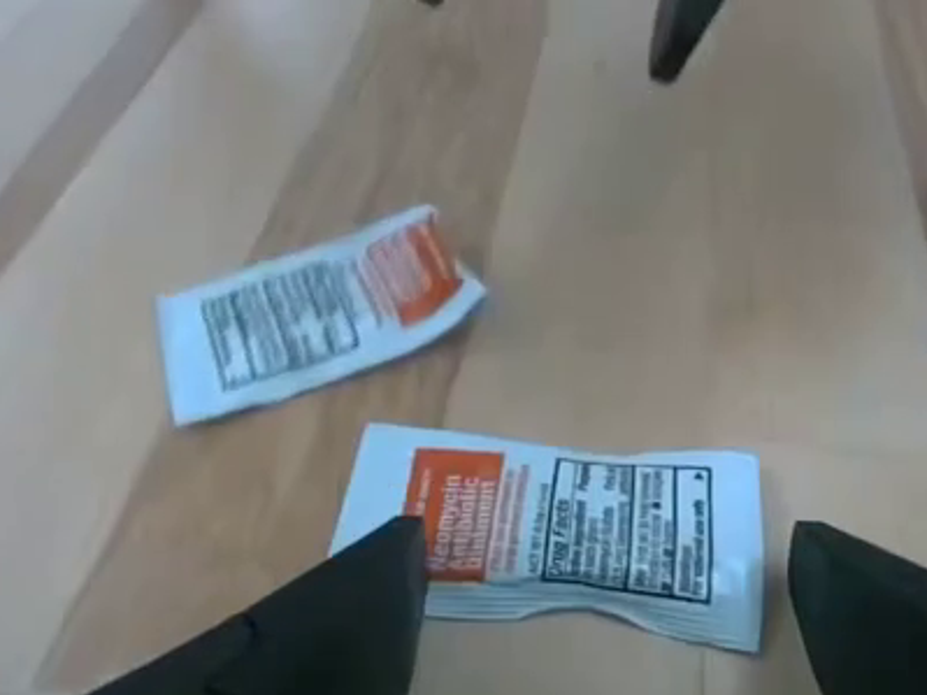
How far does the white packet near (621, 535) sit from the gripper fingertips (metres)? 0.003 metres.
